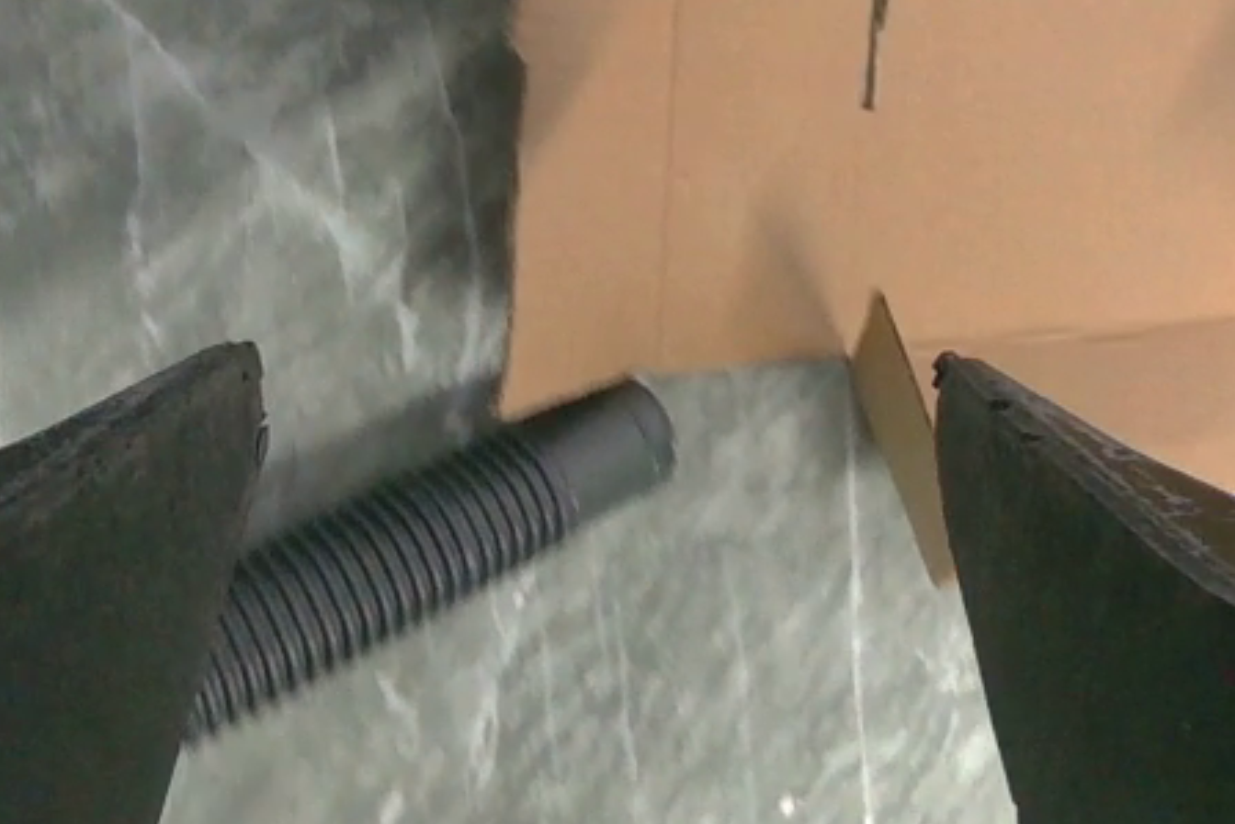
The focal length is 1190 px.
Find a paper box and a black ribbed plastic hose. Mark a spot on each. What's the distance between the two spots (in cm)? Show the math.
Paper box: pixel (1037, 50), depth ≈ 33.1 cm
Black ribbed plastic hose: pixel (453, 524), depth ≈ 20.7 cm
Gap in the image plane ≈ 17.6 cm
Depth gap = 33.1 - 20.7 = 12.4 cm
Distance = √(gap in the image plane² + depth gap²) = √(17.6² + 12.4²) = 21.5 cm
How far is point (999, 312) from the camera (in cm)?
33.2
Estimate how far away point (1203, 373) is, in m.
0.390
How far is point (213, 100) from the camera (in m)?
0.194
